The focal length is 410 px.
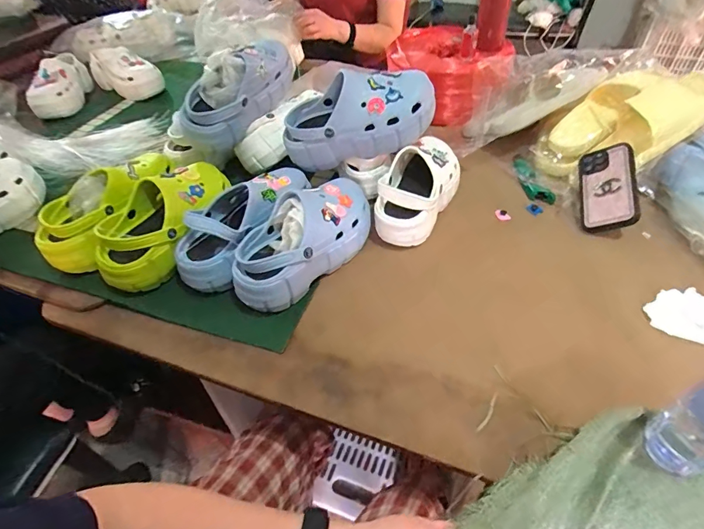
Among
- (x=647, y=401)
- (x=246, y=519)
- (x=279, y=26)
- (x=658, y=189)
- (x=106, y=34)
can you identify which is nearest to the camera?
(x=246, y=519)

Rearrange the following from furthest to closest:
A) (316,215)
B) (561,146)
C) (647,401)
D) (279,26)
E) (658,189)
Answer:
(279,26) > (561,146) > (658,189) > (316,215) > (647,401)

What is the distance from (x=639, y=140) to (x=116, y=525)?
0.835m

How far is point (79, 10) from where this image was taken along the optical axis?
1.785 m

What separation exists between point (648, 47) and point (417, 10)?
107.7 cm

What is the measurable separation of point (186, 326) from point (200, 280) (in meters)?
0.069

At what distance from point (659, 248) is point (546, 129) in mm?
304

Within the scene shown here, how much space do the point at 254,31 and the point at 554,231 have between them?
0.853 meters

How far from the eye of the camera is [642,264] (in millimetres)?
602

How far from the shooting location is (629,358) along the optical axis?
48.6 centimetres

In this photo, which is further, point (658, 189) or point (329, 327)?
point (658, 189)

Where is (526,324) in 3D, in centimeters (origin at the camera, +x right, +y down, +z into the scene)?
(22.4, 7.6, 52.7)

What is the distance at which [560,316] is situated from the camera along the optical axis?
515 mm

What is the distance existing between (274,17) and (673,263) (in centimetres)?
99.3

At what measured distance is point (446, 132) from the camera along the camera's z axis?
86.4cm

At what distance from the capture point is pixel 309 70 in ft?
3.670

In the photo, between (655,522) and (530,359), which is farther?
(530,359)

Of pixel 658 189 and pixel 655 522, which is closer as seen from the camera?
pixel 655 522

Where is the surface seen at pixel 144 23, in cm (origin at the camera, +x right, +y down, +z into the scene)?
(-64.9, -75.5, 129.1)

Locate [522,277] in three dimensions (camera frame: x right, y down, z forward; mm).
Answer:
(266, 21, 642)

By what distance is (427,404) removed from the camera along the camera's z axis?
0.490 m

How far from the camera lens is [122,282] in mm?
595

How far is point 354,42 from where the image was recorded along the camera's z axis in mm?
1184
